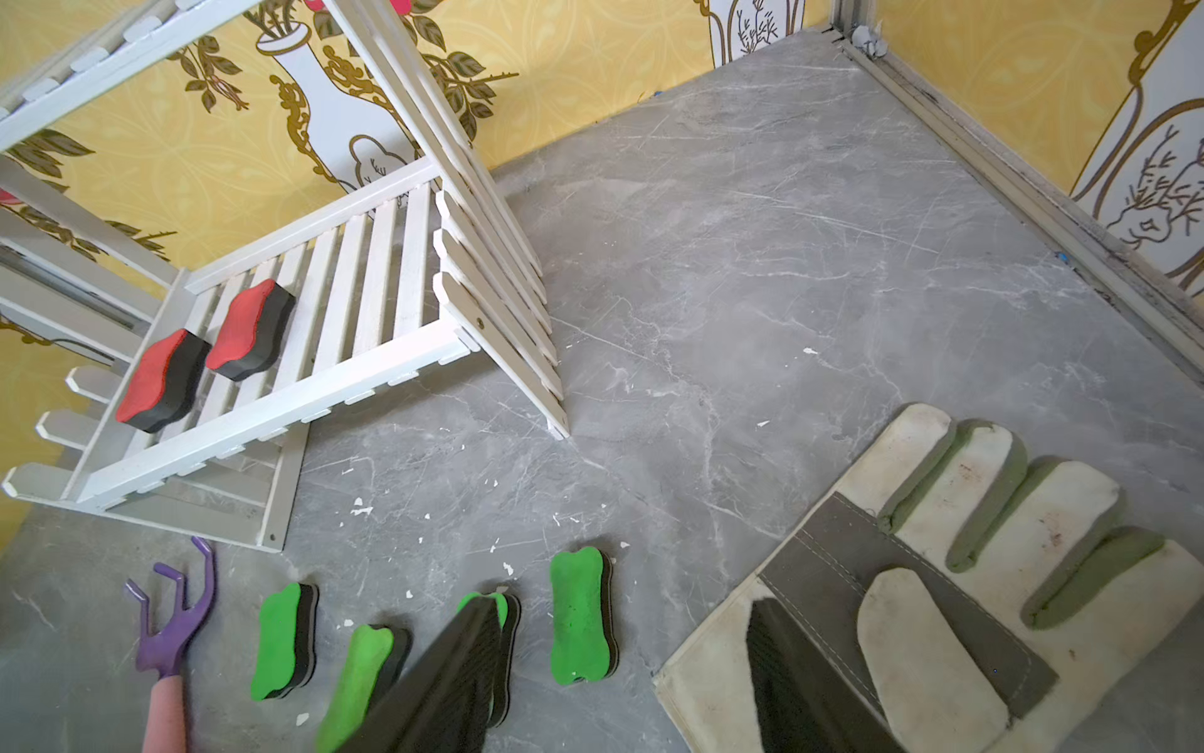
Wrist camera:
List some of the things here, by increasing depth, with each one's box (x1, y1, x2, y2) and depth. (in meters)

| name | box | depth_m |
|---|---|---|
| green sponge eraser | [550, 547, 618, 685] | 0.257 |
| red sponge eraser | [206, 280, 295, 381] | 0.283 |
| red sponge eraser | [116, 329, 209, 433] | 0.283 |
| white wooden shelf rack | [0, 0, 568, 551] | 0.300 |
| green sponge eraser | [251, 583, 318, 701] | 0.311 |
| purple hand rake | [125, 536, 216, 679] | 0.355 |

